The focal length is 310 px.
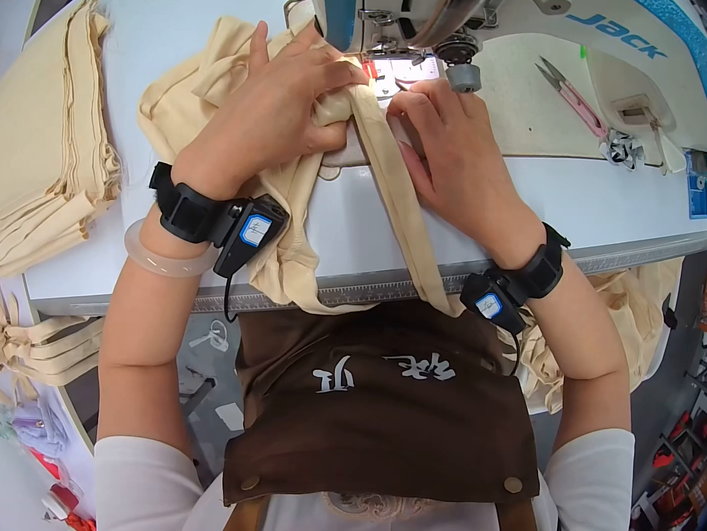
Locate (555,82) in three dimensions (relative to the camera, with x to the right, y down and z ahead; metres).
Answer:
(0.217, -0.181, 0.227)

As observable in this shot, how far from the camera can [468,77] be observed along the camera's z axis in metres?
0.123

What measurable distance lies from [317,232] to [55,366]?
492mm

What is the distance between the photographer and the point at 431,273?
0.267 m

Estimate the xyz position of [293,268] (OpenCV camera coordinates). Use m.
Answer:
(-0.052, 0.003, 0.267)

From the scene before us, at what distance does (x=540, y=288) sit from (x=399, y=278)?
0.420 ft

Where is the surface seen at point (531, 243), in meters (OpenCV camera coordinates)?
(0.142, -0.016, 0.216)

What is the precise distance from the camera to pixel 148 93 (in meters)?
0.207

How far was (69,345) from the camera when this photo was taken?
33.7 cm

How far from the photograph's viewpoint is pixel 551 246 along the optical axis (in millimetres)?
217

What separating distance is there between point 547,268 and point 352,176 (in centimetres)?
17.9

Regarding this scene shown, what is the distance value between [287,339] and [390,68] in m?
0.355

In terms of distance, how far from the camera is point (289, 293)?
25.8 cm

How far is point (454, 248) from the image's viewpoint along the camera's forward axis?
0.872ft

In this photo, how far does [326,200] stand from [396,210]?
2.38 inches

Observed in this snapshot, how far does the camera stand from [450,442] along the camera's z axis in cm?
17.9

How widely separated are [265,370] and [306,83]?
368 mm

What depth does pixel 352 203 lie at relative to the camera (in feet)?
0.848
